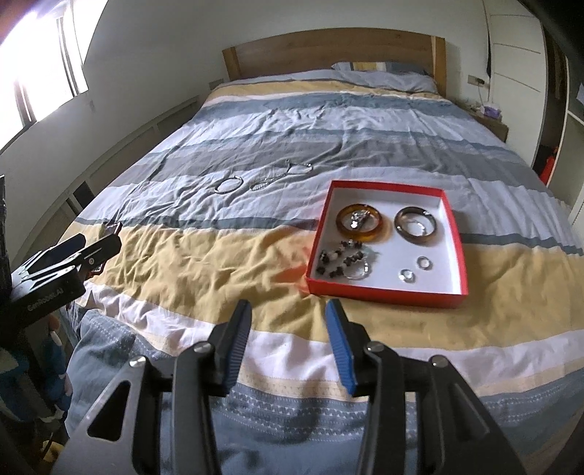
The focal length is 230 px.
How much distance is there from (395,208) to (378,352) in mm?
335

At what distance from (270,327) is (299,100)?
1143 millimetres

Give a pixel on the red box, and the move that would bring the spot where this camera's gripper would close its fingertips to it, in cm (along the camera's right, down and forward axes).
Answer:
(444, 262), offset (22.6, -1.3, 14.1)

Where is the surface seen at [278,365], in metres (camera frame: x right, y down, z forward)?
(-0.012, 0.130, 0.220)

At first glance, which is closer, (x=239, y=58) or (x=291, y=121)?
(x=291, y=121)

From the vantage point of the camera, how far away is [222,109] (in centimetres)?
116.4

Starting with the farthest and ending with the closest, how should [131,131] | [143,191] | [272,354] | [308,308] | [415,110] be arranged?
[131,131]
[415,110]
[143,191]
[308,308]
[272,354]

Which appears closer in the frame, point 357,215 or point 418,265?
point 418,265

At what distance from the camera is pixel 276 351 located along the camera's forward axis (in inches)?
9.15

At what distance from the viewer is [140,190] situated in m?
0.586

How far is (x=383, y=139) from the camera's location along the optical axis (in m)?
0.538

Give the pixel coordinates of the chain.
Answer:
(281,175)

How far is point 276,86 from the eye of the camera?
1.232 m

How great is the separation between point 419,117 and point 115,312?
3.651 ft

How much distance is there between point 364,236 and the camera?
1.063 ft

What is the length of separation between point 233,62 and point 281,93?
813 millimetres

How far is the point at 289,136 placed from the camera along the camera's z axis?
0.634m

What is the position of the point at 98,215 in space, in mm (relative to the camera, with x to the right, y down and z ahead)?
(-660, -105, 562)

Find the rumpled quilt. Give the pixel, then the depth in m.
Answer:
[219, 256], 0.344 m

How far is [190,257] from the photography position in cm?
35.3
